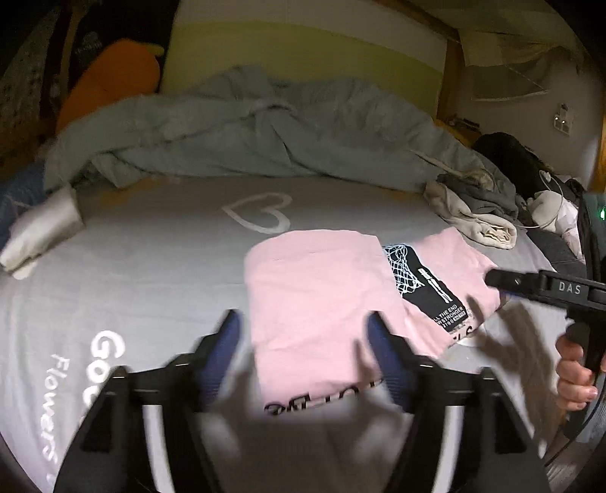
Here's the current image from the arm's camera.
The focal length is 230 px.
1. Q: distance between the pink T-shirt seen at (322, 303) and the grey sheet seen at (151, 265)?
Somewhere around 18.5cm.
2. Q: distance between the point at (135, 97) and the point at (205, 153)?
Somewhere around 37.7cm.
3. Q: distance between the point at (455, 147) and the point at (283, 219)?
Somewhere around 63.4cm.
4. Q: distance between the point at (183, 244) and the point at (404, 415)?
Somewhere around 28.0cm.
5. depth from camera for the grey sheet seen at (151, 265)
The camera is 21.5cm from the grey sheet seen at (151, 265).
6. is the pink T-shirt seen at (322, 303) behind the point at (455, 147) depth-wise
no
